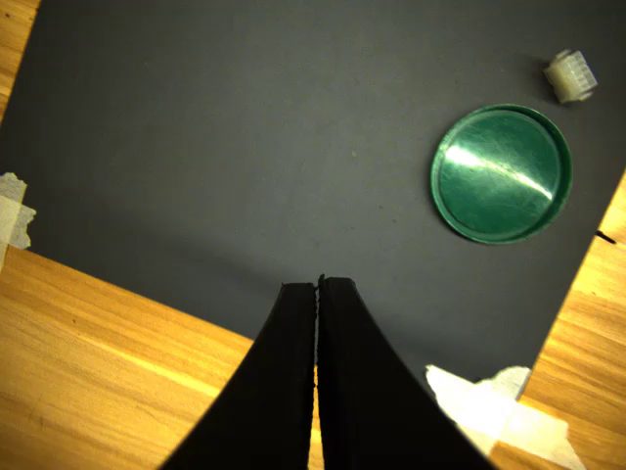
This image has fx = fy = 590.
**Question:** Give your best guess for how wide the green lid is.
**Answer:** 7.9 centimeters

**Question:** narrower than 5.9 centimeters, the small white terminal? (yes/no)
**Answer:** Yes

